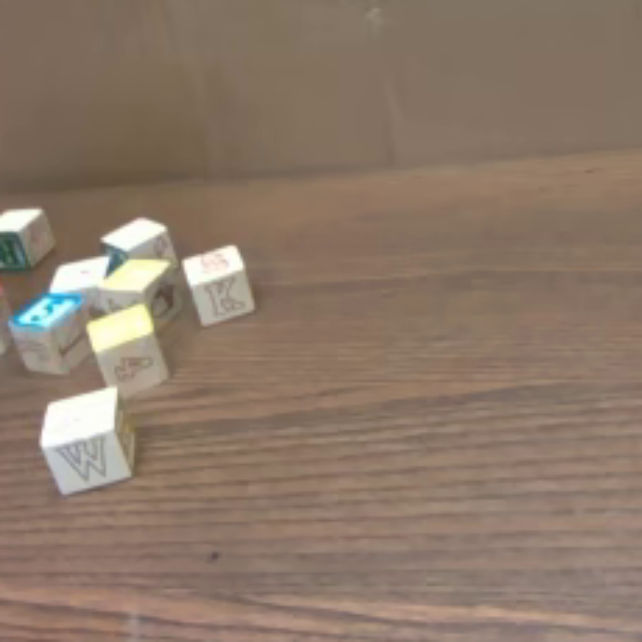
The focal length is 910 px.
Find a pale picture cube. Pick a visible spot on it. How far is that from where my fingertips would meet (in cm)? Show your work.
Where the fingertips would meet: pixel (417, 527), depth ~ 9.5 cm
Pale picture cube: pixel (87, 434), depth ~ 37.9 cm
Forward = object depth - fingertip depth = 37.9 - 9.5 = 28.4 cm
Right of the fingertips ~ -13.9 cm
Down from the fingertips ~ 6.6 cm
Total distance = sqrt(forward**2 + right**2 + down**2) = sqrt(28.4**2 + (-13.9)**2 + 6.6**2) = 32.3 cm
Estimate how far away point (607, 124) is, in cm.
61.9
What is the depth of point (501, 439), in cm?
38.0
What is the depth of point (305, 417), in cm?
41.4
